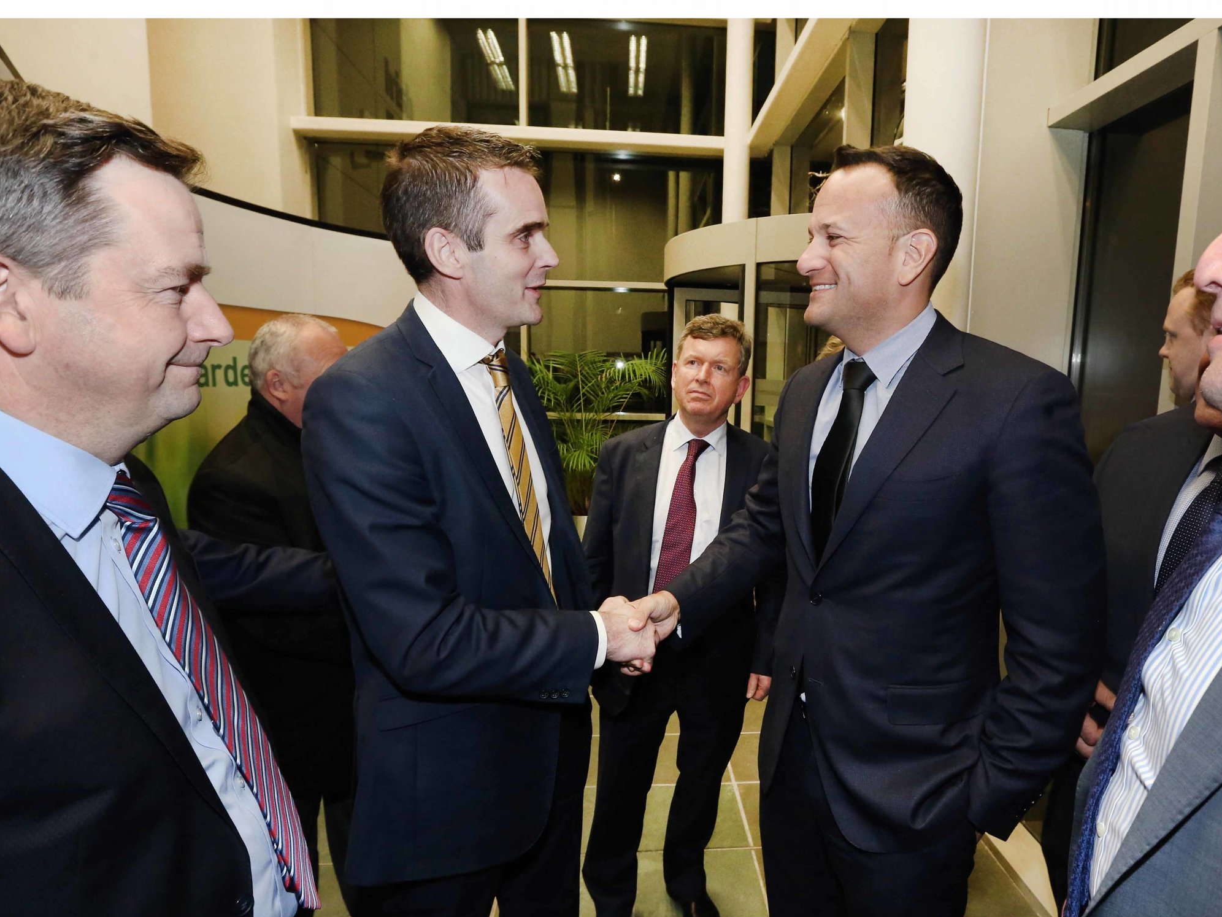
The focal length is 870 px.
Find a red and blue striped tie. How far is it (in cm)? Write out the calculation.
Location: (213, 683)
Edge pixels: (118, 474), (317, 907)
Apparent size = √((317 - 118)² + (907 - 474)²) = 477 px
True size ≈ 43.2 cm
Depth = focal length · true size / apparent size = 870 · 43.2 / 477 = 78.8 cm
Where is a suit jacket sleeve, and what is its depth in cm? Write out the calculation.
Location: (1038, 601)
Edge pixels: (1005, 836), (1056, 372)
Apparent size = √((1056 - 1005)² + (836 - 372)²) = 467 px
True size ≈ 49.9 cm
Depth = focal length · true size / apparent size = 870 · 49.9 / 467 = 93.0 cm
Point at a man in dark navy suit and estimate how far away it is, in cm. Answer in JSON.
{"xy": [462, 580], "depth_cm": 94.3}
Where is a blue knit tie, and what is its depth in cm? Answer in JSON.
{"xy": [1148, 637], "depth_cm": 74.0}
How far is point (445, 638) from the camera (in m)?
0.88
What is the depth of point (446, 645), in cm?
87.7
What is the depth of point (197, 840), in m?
0.69
